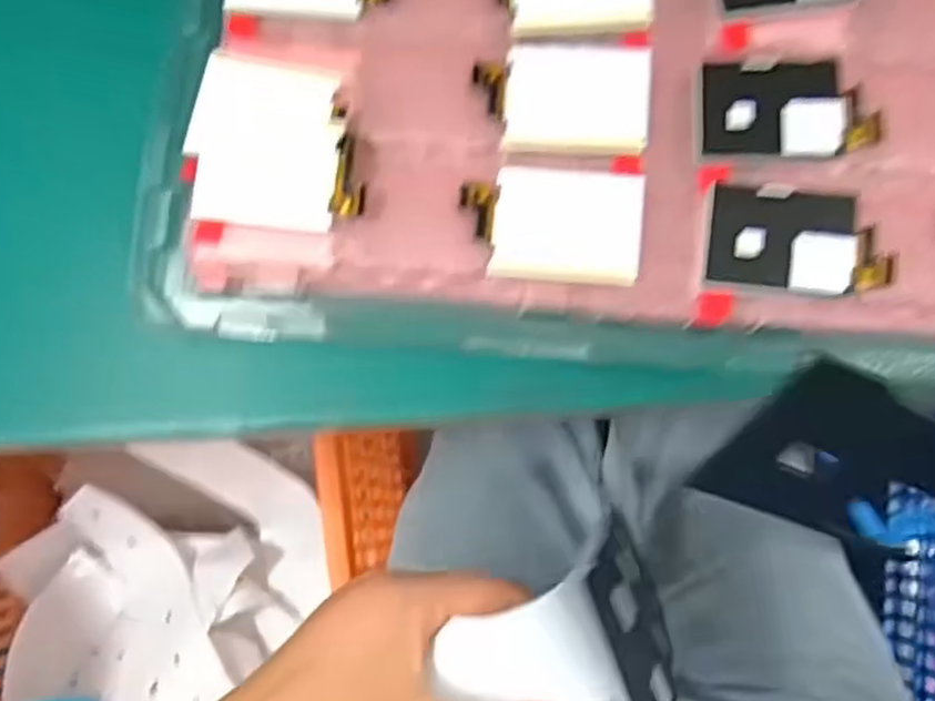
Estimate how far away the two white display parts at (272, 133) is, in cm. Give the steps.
Endpoints: (263, 62), (263, 227)
Real span ≈ 5.5 cm
Span in the image = 227 - 62 = 165 px
Focal length ≈ 800 px
Depth = focal length * real span / span in the image = 800 * 5.5 / 165 = 26.7 cm
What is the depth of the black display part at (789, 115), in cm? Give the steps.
Endpoints: (700, 116), (877, 116)
Real span ≈ 5.8 cm
Span in the image = 877 - 700 = 177 px
Depth = focal length * real span / span in the image = 800 * 5.8 / 177 = 26.2 cm
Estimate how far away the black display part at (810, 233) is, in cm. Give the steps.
Endpoints: (706, 243), (892, 261)
Real span ≈ 5.9 cm
Span in the image = sqrt((892 - 706)^2 + (261 - 243)^2) = 187 px
Depth = focal length * real span / span in the image = 800 * 5.9 / 187 = 25.2 cm
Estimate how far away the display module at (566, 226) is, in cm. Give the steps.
Endpoints: (493, 228), (641, 228)
Real span ≈ 4.8 cm
Span in the image = 641 - 493 = 148 px
Depth = focal length * real span / span in the image = 800 * 4.8 / 148 = 25.9 cm
